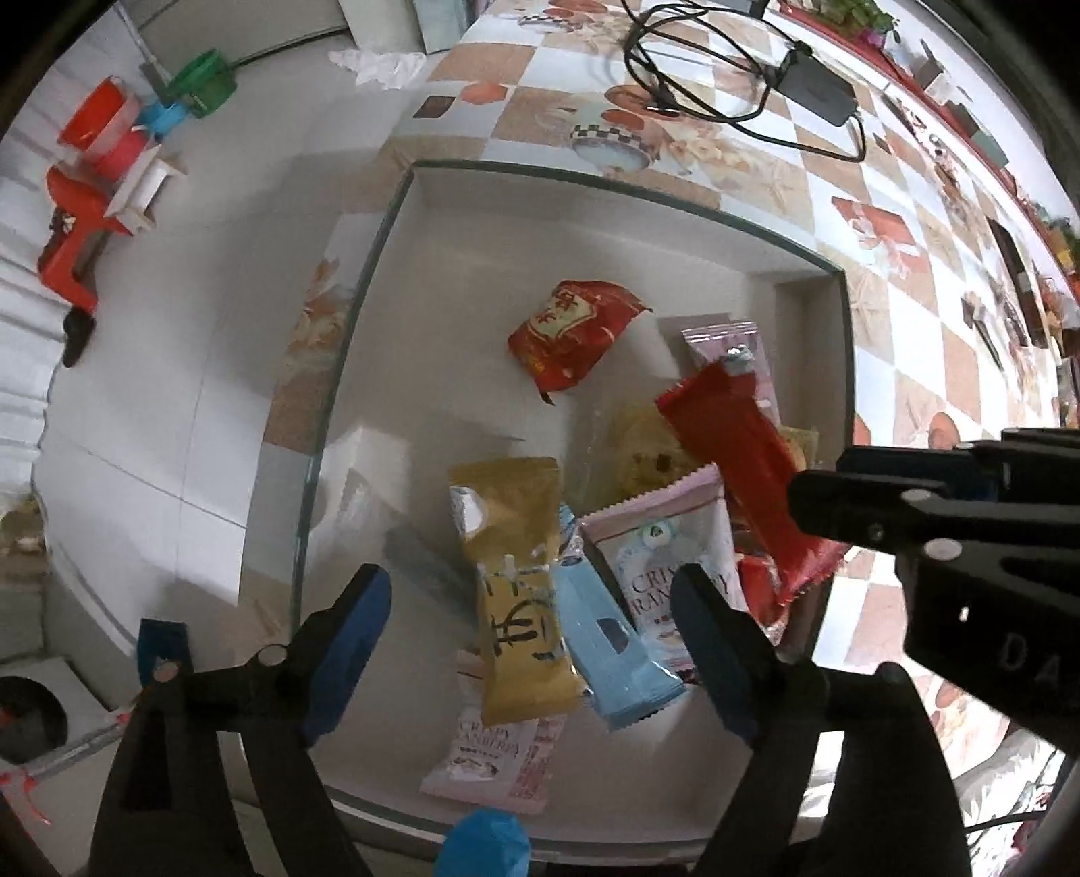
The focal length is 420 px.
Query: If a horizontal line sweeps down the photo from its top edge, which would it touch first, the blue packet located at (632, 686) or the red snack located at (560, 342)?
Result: The red snack.
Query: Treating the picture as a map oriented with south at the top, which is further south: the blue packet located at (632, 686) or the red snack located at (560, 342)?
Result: The red snack.
